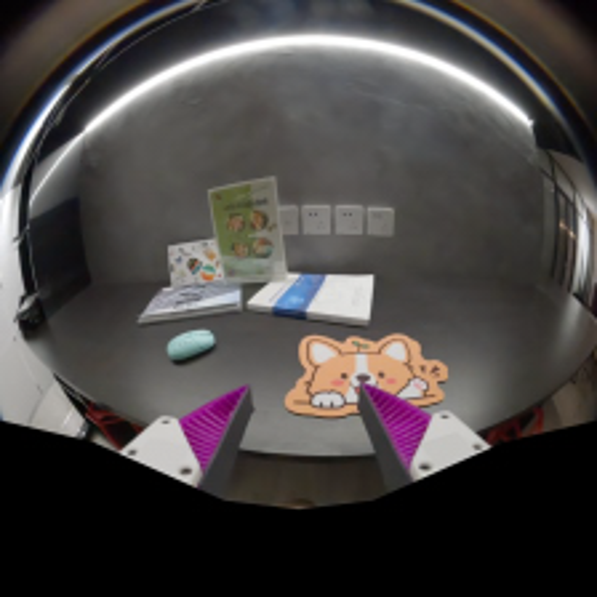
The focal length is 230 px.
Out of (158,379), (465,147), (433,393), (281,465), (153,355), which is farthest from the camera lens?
(281,465)

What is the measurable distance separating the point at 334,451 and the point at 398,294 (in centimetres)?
50.7

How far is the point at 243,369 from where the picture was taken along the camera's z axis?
390 mm

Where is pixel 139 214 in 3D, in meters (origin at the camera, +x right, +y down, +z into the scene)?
(-0.634, -0.332, 0.723)

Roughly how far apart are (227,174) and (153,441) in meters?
0.764

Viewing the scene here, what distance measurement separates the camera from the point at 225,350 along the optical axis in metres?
0.440

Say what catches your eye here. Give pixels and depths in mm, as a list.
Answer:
- dark table (481,334): 421 mm
- booklet (193,302): 608 mm
- green upright card (246,225): 651 mm
- pale teal mouse (190,342): 412 mm
- smaller card (195,262): 745 mm

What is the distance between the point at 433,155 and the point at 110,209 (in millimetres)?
1293

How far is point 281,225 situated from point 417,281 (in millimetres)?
485

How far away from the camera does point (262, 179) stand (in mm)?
588

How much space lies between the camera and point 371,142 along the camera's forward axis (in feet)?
1.899

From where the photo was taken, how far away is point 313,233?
0.718 metres

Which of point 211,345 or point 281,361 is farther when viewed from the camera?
point 211,345

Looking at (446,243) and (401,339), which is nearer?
(401,339)

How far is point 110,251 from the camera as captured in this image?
796mm

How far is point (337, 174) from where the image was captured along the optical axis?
2.093ft

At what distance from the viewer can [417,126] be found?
52.6 centimetres

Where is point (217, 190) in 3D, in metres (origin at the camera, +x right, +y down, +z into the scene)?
(-0.242, -0.318, 0.610)
